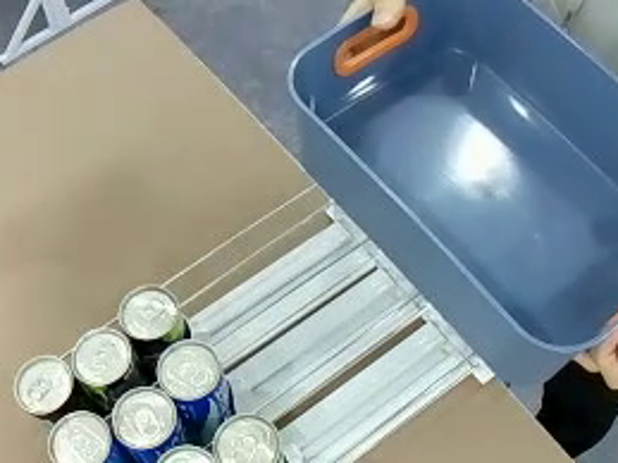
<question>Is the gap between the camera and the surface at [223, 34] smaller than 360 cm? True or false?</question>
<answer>True.</answer>
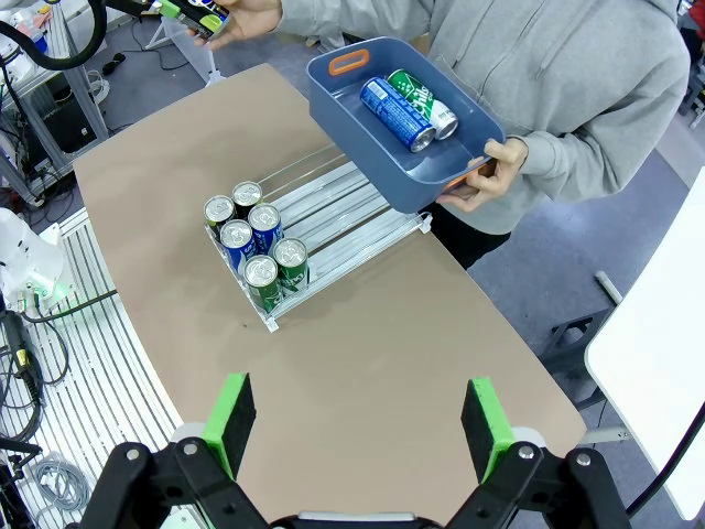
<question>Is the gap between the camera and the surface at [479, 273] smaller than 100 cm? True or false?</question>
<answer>False.</answer>
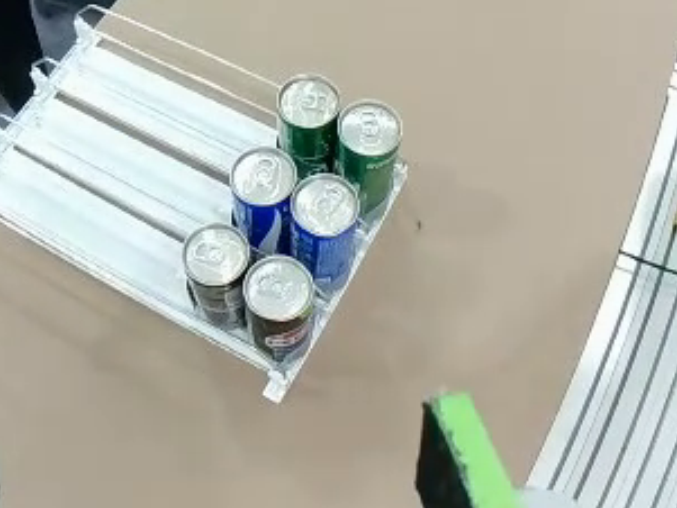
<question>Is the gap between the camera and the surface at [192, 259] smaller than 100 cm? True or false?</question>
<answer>True.</answer>
